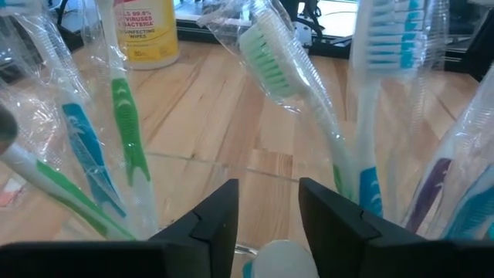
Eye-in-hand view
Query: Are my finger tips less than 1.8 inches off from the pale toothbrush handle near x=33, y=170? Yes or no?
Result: No.
